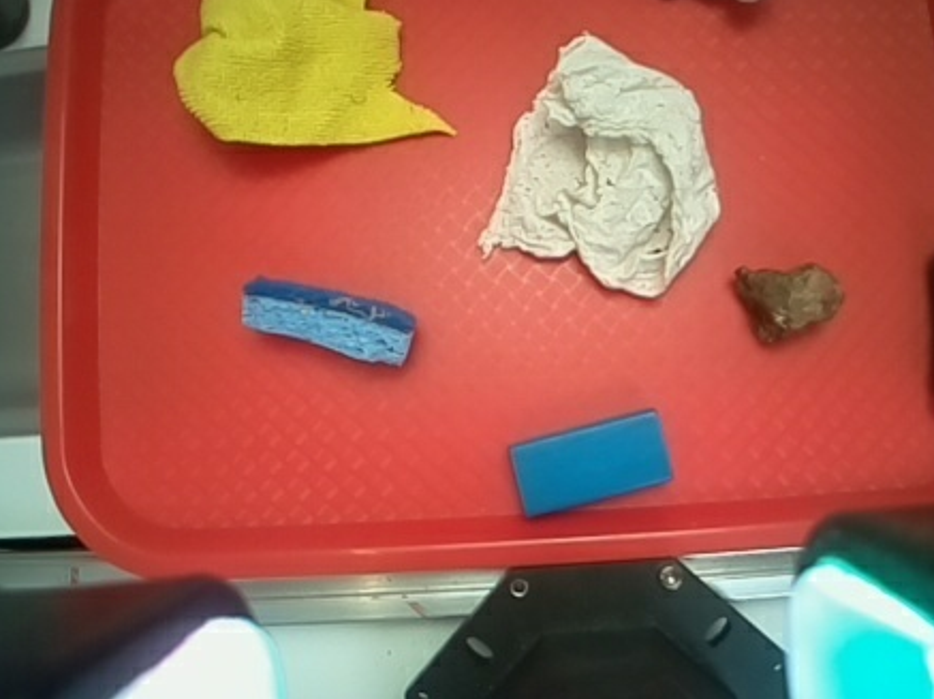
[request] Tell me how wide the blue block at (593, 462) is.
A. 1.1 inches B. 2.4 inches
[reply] A. 1.1 inches
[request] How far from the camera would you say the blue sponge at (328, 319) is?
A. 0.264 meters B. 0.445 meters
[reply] A. 0.264 meters
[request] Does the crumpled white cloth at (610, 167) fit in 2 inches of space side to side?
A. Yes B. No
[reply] B. No
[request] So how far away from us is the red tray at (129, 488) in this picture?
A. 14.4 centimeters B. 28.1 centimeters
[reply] B. 28.1 centimeters
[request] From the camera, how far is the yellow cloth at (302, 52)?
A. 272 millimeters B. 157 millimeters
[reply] A. 272 millimeters
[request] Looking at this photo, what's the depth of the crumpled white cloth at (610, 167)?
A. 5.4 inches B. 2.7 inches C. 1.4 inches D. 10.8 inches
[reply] D. 10.8 inches
